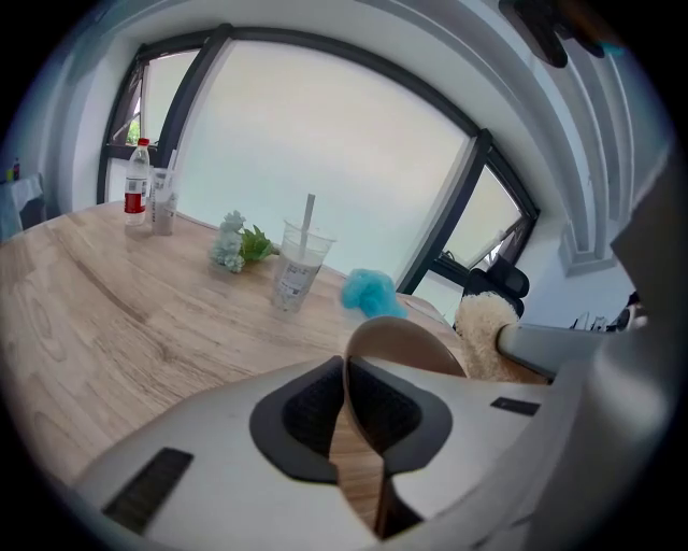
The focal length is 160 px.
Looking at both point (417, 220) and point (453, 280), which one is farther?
point (453, 280)

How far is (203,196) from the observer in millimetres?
666

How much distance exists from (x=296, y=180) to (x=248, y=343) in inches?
29.71

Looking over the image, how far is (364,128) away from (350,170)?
228 mm

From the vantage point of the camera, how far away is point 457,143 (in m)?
0.678

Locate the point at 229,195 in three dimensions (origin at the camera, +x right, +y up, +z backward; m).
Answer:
(-0.581, 0.390, -0.690)

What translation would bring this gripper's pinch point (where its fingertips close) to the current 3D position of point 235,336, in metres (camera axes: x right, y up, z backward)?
(-0.155, -0.037, -0.081)

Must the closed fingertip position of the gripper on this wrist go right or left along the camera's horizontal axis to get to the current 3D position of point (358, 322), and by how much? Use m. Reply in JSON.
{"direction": "right", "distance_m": 0.028}

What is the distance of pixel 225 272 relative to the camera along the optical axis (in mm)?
287

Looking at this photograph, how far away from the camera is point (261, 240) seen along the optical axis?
0.347m

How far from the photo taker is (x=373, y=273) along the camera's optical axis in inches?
16.10

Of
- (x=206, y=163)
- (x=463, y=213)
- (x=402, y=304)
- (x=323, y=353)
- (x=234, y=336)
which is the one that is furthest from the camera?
(x=463, y=213)

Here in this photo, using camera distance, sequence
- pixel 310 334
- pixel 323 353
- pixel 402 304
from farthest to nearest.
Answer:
pixel 402 304
pixel 310 334
pixel 323 353

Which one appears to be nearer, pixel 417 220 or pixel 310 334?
pixel 310 334

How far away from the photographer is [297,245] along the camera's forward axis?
8.89 inches

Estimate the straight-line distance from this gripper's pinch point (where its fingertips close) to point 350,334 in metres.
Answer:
0.205

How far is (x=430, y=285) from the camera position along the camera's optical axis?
1.031 metres

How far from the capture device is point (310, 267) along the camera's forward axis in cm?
24.0

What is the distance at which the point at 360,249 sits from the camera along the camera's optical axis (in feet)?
2.960

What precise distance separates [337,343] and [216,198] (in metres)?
0.928

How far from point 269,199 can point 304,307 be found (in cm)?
66.5

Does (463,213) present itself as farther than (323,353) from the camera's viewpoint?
Yes

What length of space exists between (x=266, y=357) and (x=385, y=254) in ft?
2.802

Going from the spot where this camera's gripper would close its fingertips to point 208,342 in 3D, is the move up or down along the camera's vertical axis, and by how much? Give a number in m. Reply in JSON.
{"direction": "down", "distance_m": 0.038}

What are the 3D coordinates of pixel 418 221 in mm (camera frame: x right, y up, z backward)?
(445, 290, -866)

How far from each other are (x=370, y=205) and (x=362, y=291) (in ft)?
1.910

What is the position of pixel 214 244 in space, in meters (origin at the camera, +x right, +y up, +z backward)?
(-0.271, 0.055, -0.289)
